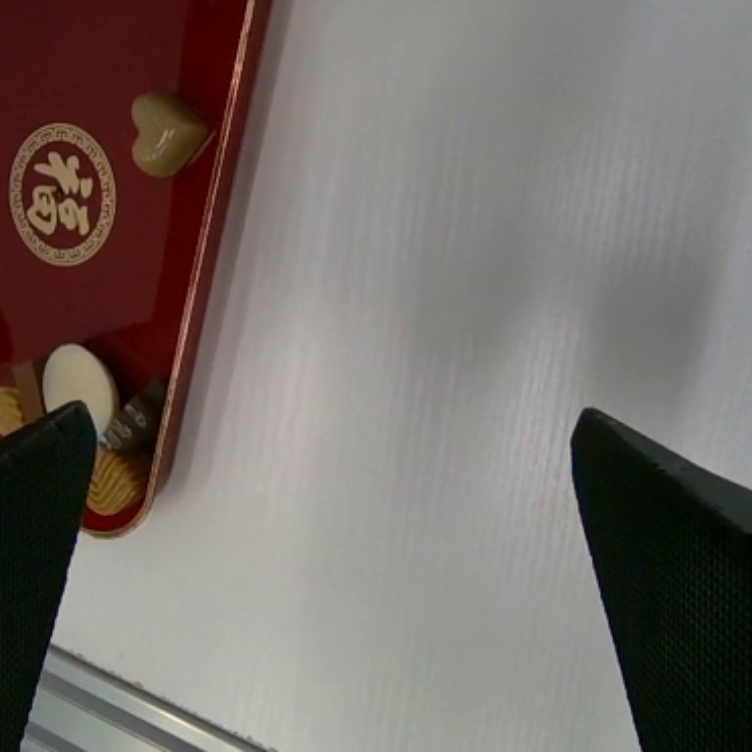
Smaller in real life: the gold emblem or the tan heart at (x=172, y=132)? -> The tan heart
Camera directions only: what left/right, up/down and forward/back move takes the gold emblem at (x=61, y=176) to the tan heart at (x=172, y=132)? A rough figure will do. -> Right 5 centimetres / up 1 centimetre / back 4 centimetres
